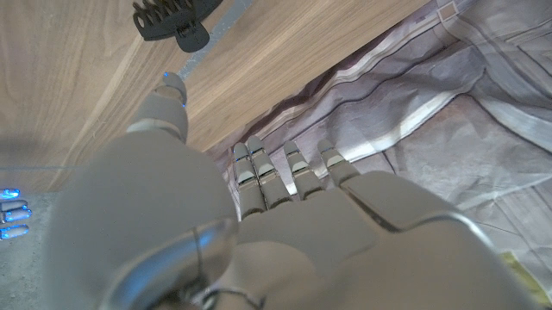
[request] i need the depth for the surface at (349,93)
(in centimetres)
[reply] 44.2 centimetres.
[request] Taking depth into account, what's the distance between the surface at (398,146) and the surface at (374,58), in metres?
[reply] 0.188 metres.
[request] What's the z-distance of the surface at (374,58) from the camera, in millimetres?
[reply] 427 millimetres.
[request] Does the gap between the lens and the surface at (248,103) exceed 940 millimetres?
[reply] No.
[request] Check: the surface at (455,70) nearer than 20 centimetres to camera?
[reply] No.
